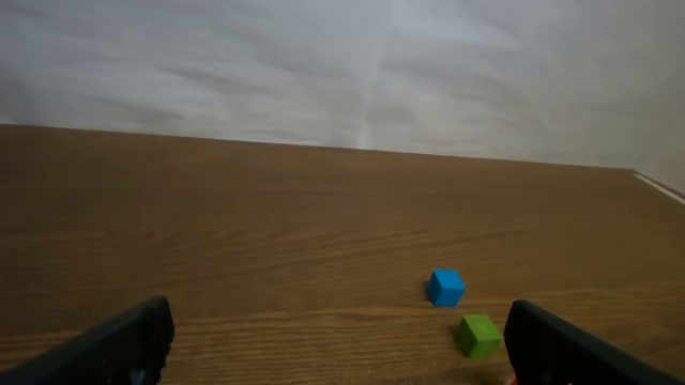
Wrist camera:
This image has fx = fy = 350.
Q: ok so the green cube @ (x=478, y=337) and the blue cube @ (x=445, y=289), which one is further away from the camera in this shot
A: the blue cube
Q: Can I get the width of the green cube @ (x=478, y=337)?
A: 38 mm
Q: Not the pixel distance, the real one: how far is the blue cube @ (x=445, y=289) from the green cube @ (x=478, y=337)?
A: 57 mm
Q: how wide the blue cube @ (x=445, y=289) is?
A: 37 mm
